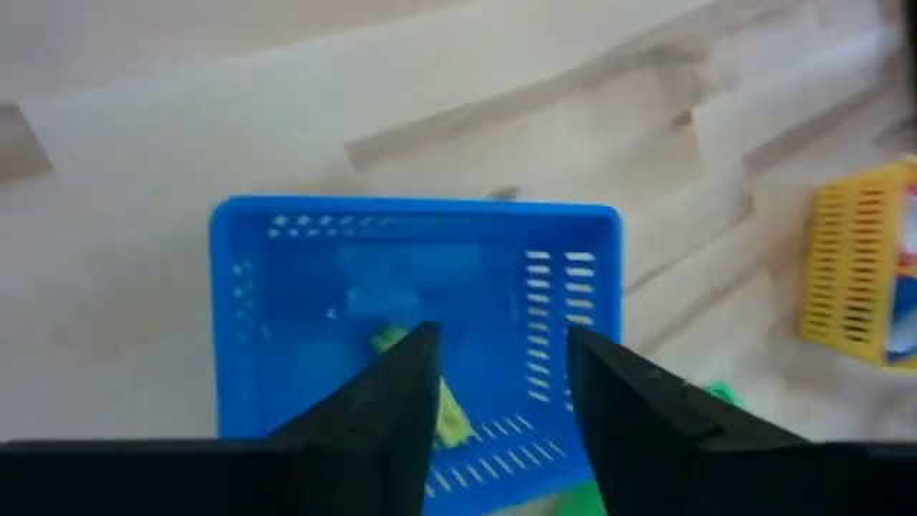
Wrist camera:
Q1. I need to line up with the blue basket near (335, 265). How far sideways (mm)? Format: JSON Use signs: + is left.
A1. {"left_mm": 65}

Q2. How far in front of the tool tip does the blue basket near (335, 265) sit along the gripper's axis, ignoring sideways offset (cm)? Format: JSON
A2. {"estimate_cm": 9.2}

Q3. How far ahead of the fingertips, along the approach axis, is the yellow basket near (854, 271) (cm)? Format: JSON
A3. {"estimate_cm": 23.1}

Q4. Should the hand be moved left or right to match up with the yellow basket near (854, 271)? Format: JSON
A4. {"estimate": "right"}

